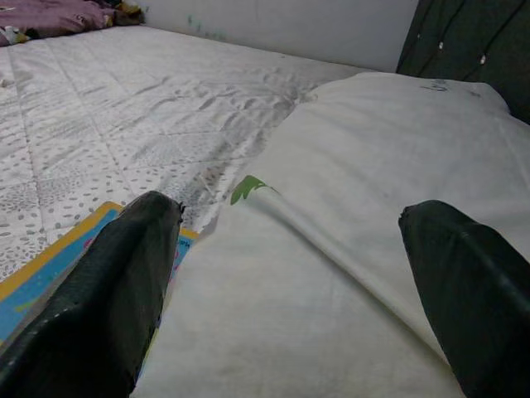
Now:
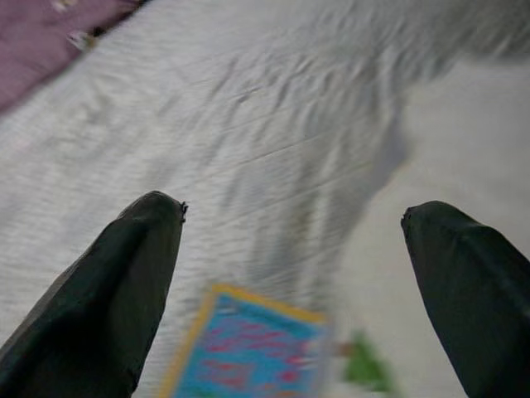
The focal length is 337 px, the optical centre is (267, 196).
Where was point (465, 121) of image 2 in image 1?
[351, 85]
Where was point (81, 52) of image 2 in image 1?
[8, 42]
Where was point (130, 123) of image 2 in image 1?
[47, 93]
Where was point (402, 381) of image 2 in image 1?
[286, 185]
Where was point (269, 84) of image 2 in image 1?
[196, 96]
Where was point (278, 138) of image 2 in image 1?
[198, 126]
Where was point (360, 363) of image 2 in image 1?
[250, 186]
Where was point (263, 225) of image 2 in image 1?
[171, 174]
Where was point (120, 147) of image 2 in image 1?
[29, 105]
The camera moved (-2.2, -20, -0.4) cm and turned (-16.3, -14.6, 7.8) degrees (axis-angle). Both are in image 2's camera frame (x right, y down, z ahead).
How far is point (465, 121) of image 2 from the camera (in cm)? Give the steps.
In image 1: (351, 85)
Lens distortion: small
Without the rotation = (351, 85) rotated by (16.3, 14.6, -7.8) degrees = (446, -78)
Parallax in y = -78 - 121 = -199 px
Pixels from centre = -78 - 196 = -274 px
Depth = (focal length * move down - pixels from centre * move ahead) / parallax = (337 * (-20) - (-274) * (-0.4)) / (-199) = (-6740 - 109.6) / (-199) = -6849.6 / (-199) = 34.4 cm
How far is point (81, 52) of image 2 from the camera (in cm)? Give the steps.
In image 1: (8, 42)
Lens distortion: small
Without the rotation = (8, 42) rotated by (16.3, 14.6, -7.8) degrees = (73, -21)
Parallax in y = -21 - 52 = -73 px
Pixels from centre = -21 - 196 = -217 px
Depth = (focal length * move down - pixels from centre * move ahead) / parallax = (337 * (-20) - (-217) * (-0.4)) / (-73) = (-6740 - 86.8) / (-73) = -6826.8 / (-73) = 93.5 cm
